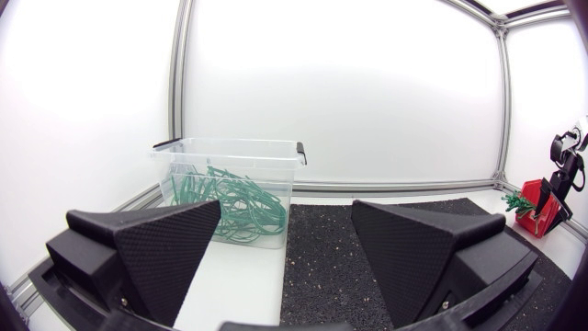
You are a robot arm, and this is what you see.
**Question:** Please report the distance between the lens and the spot at column 220, row 24.
(a) 7 centimetres
(b) 14 centimetres
(c) 57 centimetres
(d) 28 centimetres
**Answer:** c

**Question:** Range to the spot at column 333, row 285?
(a) 11 centimetres
(b) 16 centimetres
(c) 25 centimetres
(d) 7 centimetres
**Answer:** c

**Question:** I need to know which is nearer the camera, the spot at column 309, row 294 or the spot at column 157, row 70.
(a) the spot at column 309, row 294
(b) the spot at column 157, row 70
**Answer:** a

**Question:** i need the depth for the spot at column 233, row 111
(a) 62 centimetres
(b) 38 centimetres
**Answer:** a

**Question:** Looking at this photo, would you say the spot at column 144, row 39 is nearer to the camera than the spot at column 427, row 90?
(a) Yes
(b) No
**Answer:** a

**Question:** What's the distance between the spot at column 309, row 294 and the spot at column 333, row 285?
(a) 4 centimetres
(b) 2 centimetres
**Answer:** a

